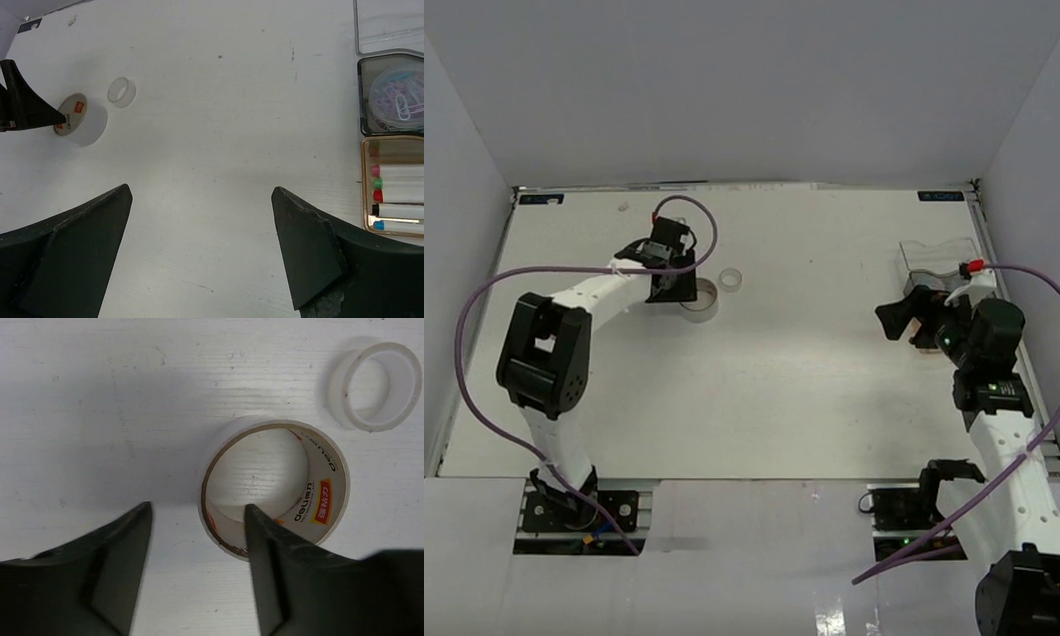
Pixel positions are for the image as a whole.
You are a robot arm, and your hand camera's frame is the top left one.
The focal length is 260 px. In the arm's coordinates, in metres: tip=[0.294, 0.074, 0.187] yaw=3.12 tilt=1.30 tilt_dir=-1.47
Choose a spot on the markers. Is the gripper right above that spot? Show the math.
Markers: at (397, 199)
Going straight down, the gripper lands at: (269, 229)
Offset right in the image ~ 0.126 m
Offset up in the image ~ 0.019 m
Image right, in the arm's axes = (cos(yaw), sin(yaw)) = (cos(3.12), sin(3.12)) = (-1.000, 0.022)
Image up, in the arm's axes = (-sin(yaw), cos(yaw)) = (-0.022, -1.000)
Move = offset right * image right + offset up * image up = 0.126 * (-1.000, 0.022) + 0.019 * (-0.022, -1.000) = (-0.126, -0.016) m
Target = tip + move = (0.294, 0.074) + (-0.126, -0.016) = (0.168, 0.058) m
Distance to move = sqrt((-0.126)**2 + (-0.016)**2) = 0.127 m
Lined up (within 0.02 m)? 0.127 >= 0.02, so no
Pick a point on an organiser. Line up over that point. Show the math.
Organiser: at (363, 189)
Going straight down, the gripper lands at: (269, 229)
Offset right in the image ~ 0.095 m
Offset up in the image ~ 0.020 m
Image right, in the arm's axes = (cos(yaw), sin(yaw)) = (cos(3.12), sin(3.12)) = (-1.000, 0.022)
Image up, in the arm's axes = (-sin(yaw), cos(yaw)) = (-0.022, -1.000)
Move = offset right * image right + offset up * image up = 0.095 * (-1.000, 0.022) + 0.020 * (-0.022, -1.000) = (-0.095, -0.018) m
Target = tip + move = (0.294, 0.074) + (-0.095, -0.018) = (0.199, 0.056) m
Distance to move = sqrt((-0.095)**2 + (-0.018)**2) = 0.097 m
Lined up before the move (within 0.02 m)? 0.097 >= 0.02, so no
